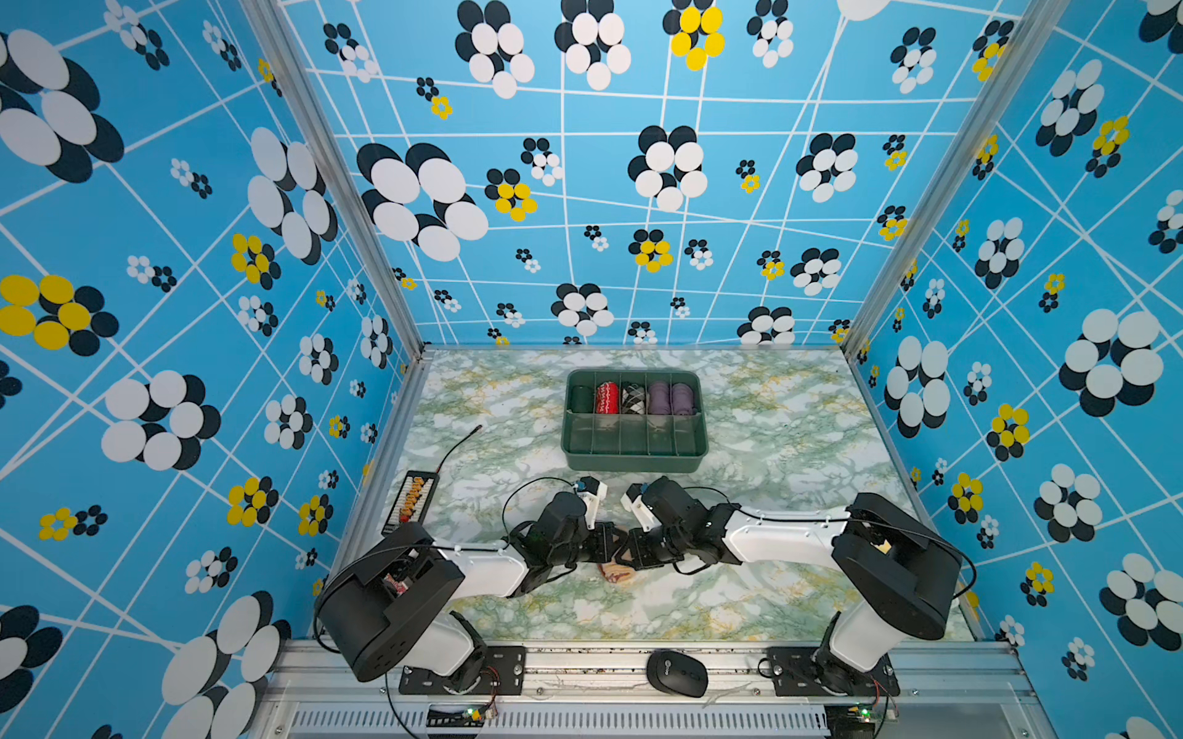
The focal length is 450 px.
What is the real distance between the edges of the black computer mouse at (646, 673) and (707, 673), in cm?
9.9
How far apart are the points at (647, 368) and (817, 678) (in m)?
0.727
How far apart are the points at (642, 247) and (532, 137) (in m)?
0.328
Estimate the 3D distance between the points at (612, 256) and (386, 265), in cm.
52.9
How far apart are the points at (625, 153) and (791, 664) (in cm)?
96.6
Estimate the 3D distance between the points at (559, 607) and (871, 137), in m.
1.051
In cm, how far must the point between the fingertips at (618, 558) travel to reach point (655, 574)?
7.6
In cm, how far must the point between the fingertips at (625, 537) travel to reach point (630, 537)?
9.9
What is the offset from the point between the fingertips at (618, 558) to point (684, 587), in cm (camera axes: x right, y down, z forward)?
12.1, 4.8, -1.4
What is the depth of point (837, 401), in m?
1.111
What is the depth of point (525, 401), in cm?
111.6
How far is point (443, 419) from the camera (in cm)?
109.1
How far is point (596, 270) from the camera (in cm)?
108.6
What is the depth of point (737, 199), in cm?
95.5
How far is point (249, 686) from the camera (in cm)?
70.3
